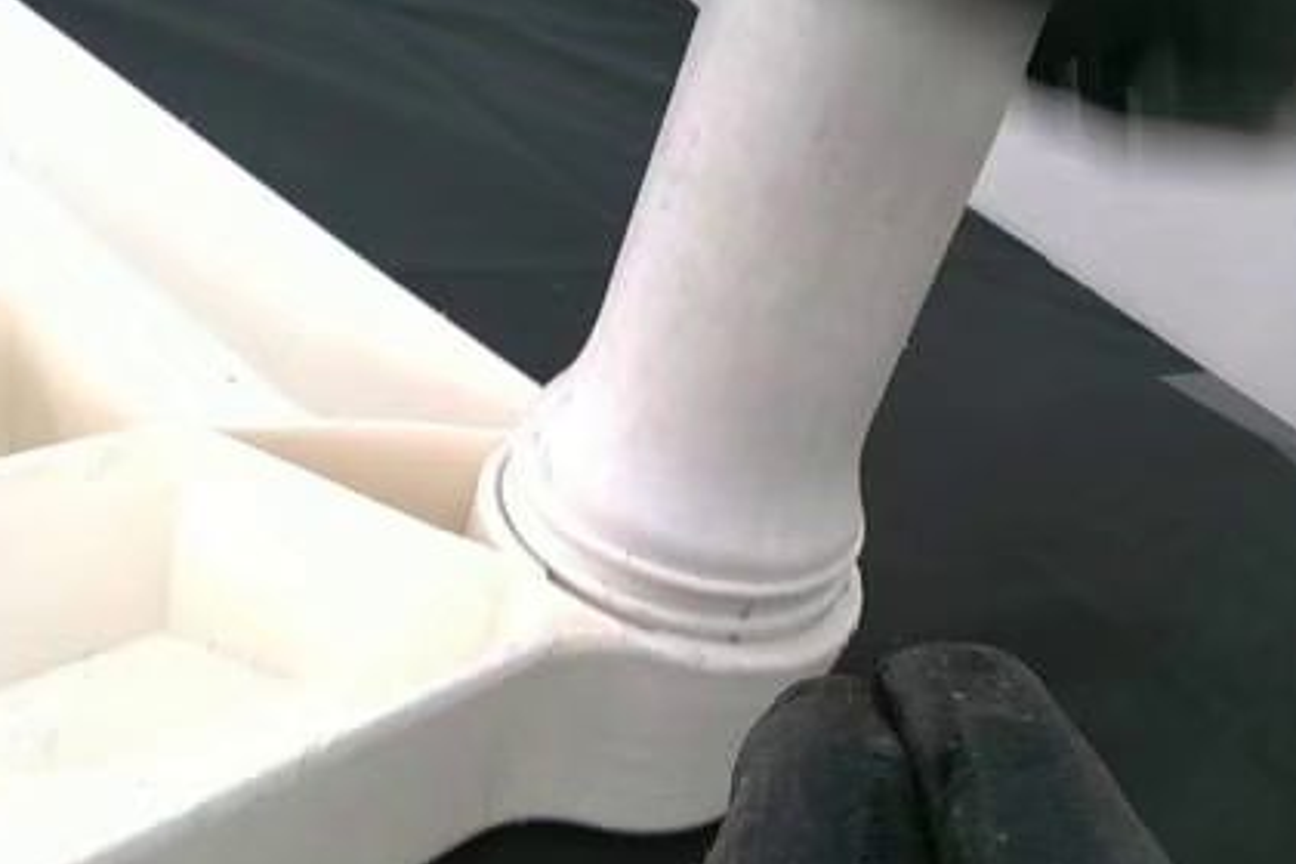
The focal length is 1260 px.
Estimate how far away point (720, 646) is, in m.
0.20
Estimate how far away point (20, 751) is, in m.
0.17
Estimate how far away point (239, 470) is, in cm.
19.5
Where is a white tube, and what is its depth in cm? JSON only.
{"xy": [680, 479], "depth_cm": 18.9}
